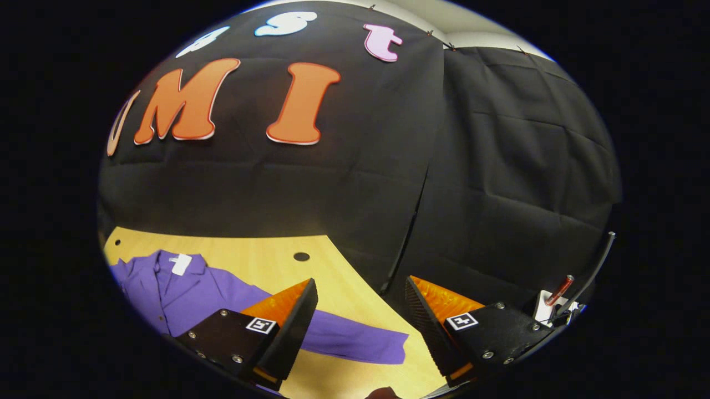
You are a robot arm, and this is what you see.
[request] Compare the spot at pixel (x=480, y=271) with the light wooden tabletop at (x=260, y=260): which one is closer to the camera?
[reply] The light wooden tabletop at (x=260, y=260).
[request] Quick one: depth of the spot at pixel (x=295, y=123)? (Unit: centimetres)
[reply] Roughly 44.8 centimetres.
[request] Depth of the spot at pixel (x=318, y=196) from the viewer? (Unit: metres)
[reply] Roughly 0.611 metres.
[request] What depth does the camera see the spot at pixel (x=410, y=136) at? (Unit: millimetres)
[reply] Roughly 651 millimetres.
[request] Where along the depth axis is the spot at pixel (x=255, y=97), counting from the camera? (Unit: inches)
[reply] Roughly 13.7 inches.
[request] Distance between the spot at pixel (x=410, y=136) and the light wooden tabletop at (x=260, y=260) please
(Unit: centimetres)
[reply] Roughly 75.2 centimetres.
